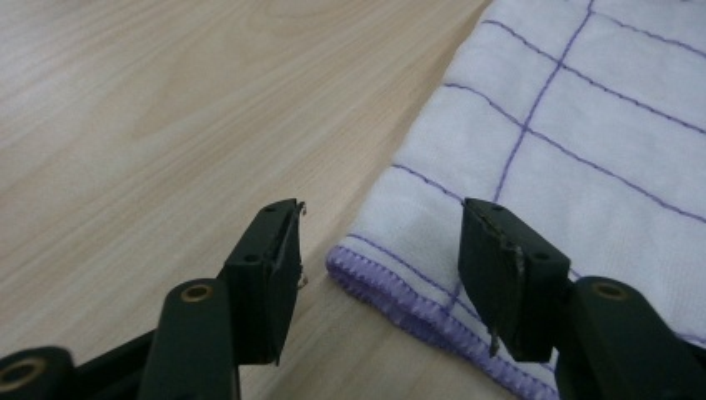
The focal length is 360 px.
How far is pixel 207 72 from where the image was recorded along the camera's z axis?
157mm

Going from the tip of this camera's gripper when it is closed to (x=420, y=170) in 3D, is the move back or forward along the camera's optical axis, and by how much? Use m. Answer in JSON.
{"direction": "forward", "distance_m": 0.025}

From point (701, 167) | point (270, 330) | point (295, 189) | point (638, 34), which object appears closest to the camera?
point (270, 330)

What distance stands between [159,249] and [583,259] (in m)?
0.152

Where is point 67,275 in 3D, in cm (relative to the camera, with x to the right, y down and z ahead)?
(-9.2, 2.4, 11.5)

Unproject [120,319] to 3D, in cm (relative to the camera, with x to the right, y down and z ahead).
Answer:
(-7.2, 3.7, 11.1)

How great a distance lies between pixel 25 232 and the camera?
0.395ft

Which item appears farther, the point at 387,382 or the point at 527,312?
the point at 387,382

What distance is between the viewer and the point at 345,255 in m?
0.119

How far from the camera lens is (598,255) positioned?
13.4 cm

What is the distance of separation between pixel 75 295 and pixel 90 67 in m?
0.099

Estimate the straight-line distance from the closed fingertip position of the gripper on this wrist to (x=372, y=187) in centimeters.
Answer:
2.8

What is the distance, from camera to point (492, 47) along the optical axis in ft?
0.565

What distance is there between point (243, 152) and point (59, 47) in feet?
0.328

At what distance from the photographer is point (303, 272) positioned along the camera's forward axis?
123mm

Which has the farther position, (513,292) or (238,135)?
(238,135)

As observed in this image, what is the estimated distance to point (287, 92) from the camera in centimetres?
15.6

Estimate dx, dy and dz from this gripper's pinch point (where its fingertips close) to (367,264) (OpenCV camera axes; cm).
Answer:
(-0.5, 1.3, 0.4)

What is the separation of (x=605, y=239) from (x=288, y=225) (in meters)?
0.124

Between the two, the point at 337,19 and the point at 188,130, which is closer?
the point at 188,130

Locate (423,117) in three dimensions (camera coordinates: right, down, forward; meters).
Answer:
(0.030, -0.035, 0.152)

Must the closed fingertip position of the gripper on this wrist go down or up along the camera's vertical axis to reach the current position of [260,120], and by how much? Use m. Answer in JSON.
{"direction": "up", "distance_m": 0.040}

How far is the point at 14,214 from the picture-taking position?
123 mm

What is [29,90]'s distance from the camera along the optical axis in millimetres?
146

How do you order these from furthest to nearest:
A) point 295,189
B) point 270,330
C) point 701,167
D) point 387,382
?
point 701,167 → point 295,189 → point 387,382 → point 270,330

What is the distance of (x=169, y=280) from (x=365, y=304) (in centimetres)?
6.5

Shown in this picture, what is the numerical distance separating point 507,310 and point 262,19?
0.167 meters
